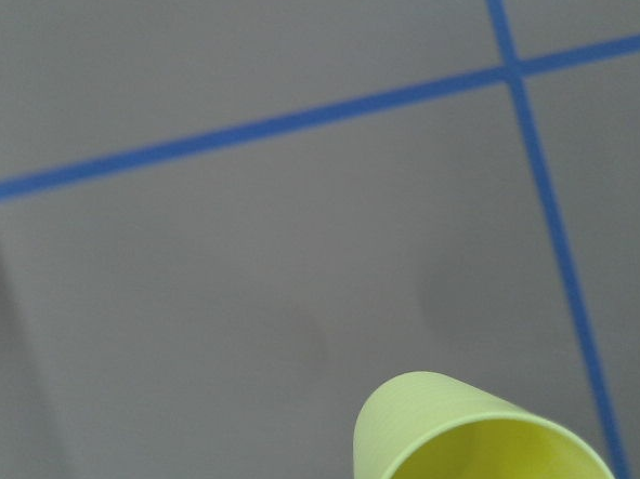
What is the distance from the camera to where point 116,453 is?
309mm

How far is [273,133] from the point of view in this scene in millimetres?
315

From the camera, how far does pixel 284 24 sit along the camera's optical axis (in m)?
0.317

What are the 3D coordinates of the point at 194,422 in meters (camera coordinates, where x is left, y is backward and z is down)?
(0.078, -0.311, 0.113)

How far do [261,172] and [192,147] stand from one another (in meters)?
0.045

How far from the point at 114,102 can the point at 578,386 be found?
13.44 inches

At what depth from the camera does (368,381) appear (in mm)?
314

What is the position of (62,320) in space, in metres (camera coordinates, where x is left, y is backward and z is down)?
(0.158, -0.310, 0.050)

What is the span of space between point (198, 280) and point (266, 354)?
62 mm

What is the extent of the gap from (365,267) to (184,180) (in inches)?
4.91

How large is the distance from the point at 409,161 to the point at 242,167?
10.5 cm

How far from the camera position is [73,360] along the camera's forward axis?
31.0 centimetres

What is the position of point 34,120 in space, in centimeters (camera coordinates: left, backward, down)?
(17.5, -31.2, -7.3)

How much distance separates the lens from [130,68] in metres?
0.314

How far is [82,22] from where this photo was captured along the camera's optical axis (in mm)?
314

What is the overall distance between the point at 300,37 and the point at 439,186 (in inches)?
5.01

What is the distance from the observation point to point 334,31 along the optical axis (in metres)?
0.317

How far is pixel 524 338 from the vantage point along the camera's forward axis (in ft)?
1.035
